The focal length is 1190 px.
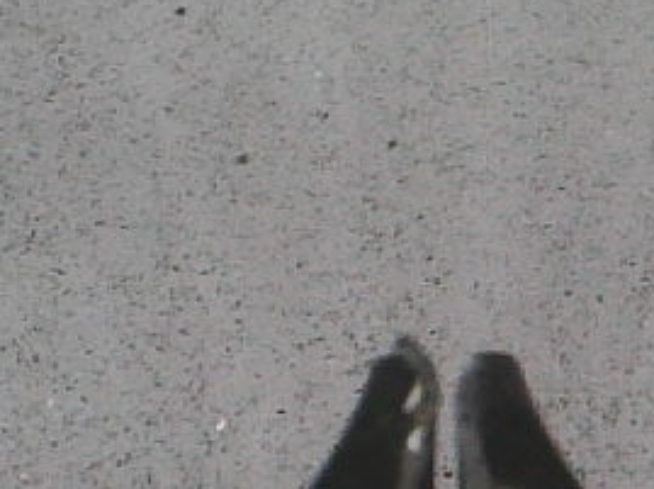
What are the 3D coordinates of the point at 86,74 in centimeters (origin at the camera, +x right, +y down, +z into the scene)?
(-10.1, -7.2, 51.0)

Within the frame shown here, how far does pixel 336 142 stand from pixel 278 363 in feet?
0.33

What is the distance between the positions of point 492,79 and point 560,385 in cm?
14.3

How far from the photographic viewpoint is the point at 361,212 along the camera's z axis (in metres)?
0.46

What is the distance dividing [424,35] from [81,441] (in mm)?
217

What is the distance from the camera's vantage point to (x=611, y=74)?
0.48 meters

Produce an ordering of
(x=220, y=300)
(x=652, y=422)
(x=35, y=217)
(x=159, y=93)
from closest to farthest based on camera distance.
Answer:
(x=652, y=422) < (x=220, y=300) < (x=35, y=217) < (x=159, y=93)

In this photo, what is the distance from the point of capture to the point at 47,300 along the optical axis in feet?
1.47

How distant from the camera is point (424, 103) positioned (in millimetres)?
485

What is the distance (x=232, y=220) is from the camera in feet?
1.51

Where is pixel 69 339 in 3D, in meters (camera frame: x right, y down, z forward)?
(-0.090, 0.032, 0.436)

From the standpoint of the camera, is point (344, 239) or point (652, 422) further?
point (344, 239)

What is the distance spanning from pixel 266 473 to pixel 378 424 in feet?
1.01

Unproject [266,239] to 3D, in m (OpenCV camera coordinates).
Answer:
(-0.023, -0.002, 0.453)

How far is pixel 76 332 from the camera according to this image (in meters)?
0.44

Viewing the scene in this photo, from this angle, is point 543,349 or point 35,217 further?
point 35,217

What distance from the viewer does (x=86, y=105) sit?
0.50 meters

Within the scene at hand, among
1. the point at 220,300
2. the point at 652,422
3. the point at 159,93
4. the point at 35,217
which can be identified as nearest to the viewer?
the point at 652,422

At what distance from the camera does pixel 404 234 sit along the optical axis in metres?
0.45

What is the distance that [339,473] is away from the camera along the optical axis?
91 millimetres

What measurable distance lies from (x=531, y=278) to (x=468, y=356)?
3.9cm
